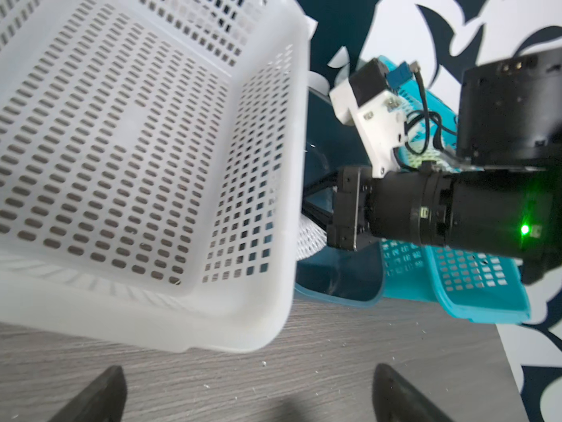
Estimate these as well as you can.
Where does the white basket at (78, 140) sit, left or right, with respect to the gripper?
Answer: I'd say left.
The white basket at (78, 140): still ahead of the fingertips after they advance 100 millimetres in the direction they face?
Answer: Yes
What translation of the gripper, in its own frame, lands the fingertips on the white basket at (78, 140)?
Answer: The gripper should go 143 millimetres left, 48 millimetres up and 178 millimetres forward.
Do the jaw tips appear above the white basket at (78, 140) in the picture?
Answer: No.
